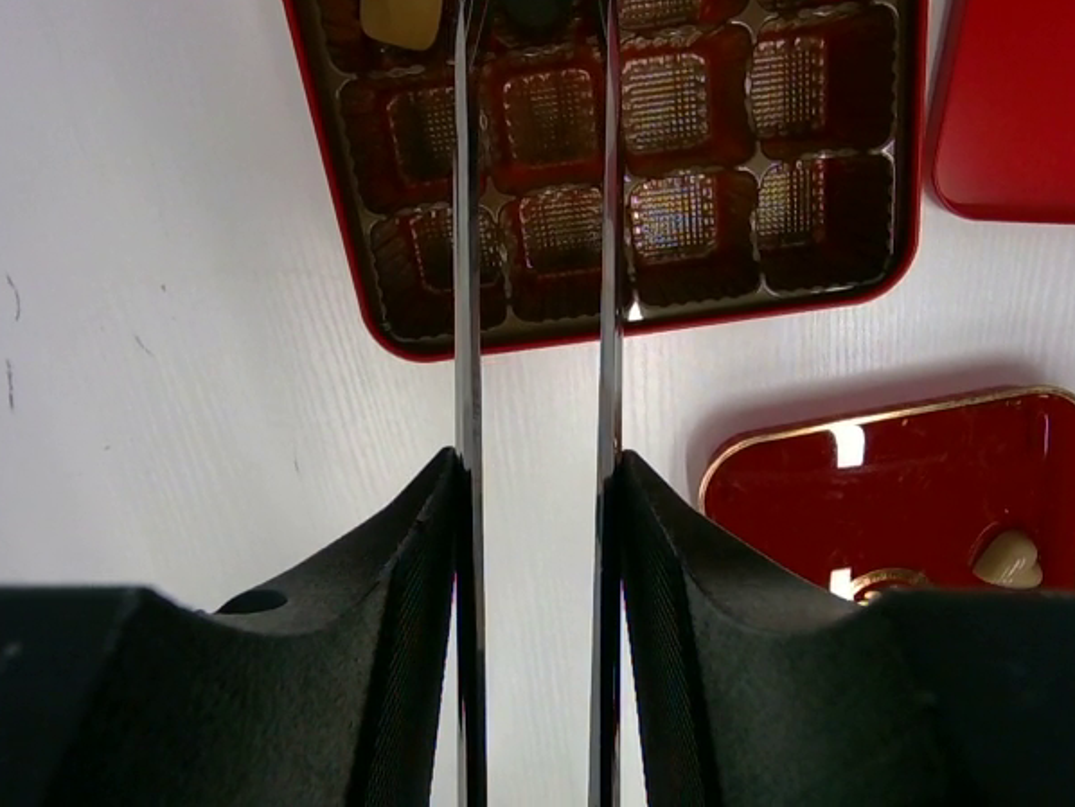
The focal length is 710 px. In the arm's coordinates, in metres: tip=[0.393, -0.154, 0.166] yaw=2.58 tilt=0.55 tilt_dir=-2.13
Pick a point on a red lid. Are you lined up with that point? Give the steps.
Red lid: pixel (897, 496)
Going straight down, the gripper lands at: (541, 348)
Error right in the image ≈ 0.162 m
Error up in the image ≈ -0.088 m
Image right, in the arm's axes = (cos(yaw), sin(yaw)) = (cos(2.58), sin(2.58)) = (-0.846, 0.533)
Image up, in the arm's axes = (-sin(yaw), cos(yaw)) = (-0.533, -0.846)
Move = error right · image right + error up · image up = 0.162 · (-0.846, 0.533) + (-0.088) · (-0.533, -0.846) = (-0.090, 0.161) m
New position = tip + move = (0.393, -0.154) + (-0.090, 0.161) = (0.303, 0.007) m
Length of the move = √((-0.090)² + 0.161²) = 0.184 m
Lined up (within 0.02 m)? 0.184 ≥ 0.02, so no
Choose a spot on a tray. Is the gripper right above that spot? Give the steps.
Tray: pixel (773, 56)
Going straight down, the gripper lands at: (541, 348)
Error right in the image ≈ 0.078 m
Error up in the image ≈ 0.093 m
Image right, in the arm's axes = (cos(yaw), sin(yaw)) = (cos(2.58), sin(2.58)) = (-0.846, 0.533)
Image up, in the arm's axes = (-sin(yaw), cos(yaw)) = (-0.533, -0.846)
Move = error right · image right + error up · image up = 0.078 · (-0.846, 0.533) + 0.093 · (-0.533, -0.846) = (-0.116, -0.037) m
New position = tip + move = (0.393, -0.154) + (-0.116, -0.037) = (0.277, -0.191) m
Length of the move = √((-0.116)² + (-0.037)²) = 0.122 m
Lined up (within 0.02 m)? 0.122 ≥ 0.02, so no
